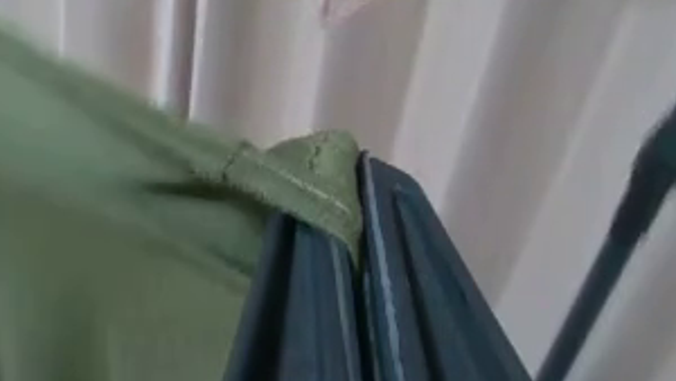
How far is point (517, 253) from me, looking through this camera? [cm] A rough figure will do.
~89 centimetres.
How far is point (224, 64) from me, looking through this camera? [cm] A rough figure will do.
~91 centimetres.
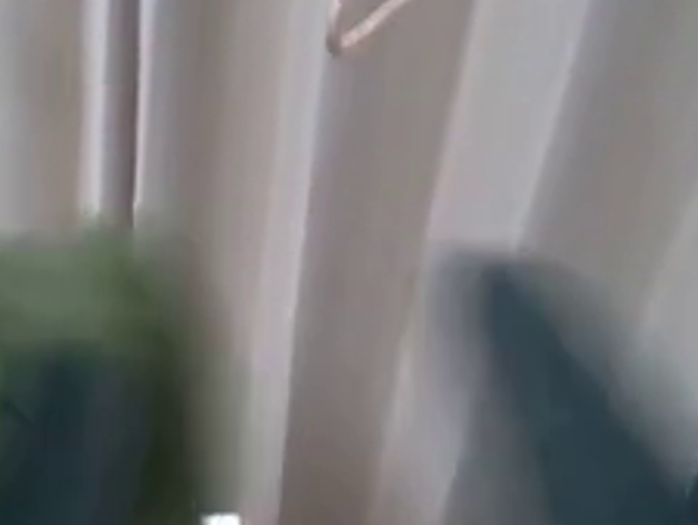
How far is point (383, 433) from me, looking through this camera? [cm] A rough figure will do.
~101 centimetres.
How far is point (54, 69) from me, looking through this camera? [cm] A rough figure will do.
~92 centimetres.
